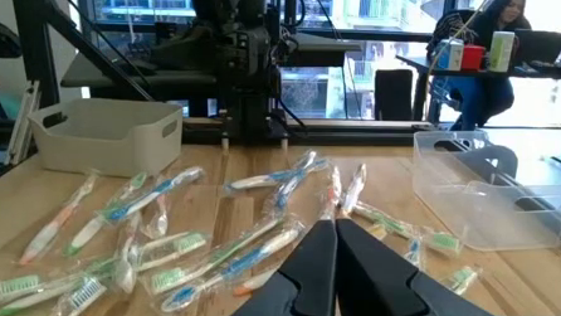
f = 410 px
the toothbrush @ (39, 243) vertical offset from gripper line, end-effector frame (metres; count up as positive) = -0.16
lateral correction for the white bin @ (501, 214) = right
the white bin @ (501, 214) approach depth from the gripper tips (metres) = 0.29
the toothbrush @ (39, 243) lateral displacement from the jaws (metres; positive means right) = -0.28
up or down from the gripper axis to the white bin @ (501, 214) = down
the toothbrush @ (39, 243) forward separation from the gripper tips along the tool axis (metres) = 0.26
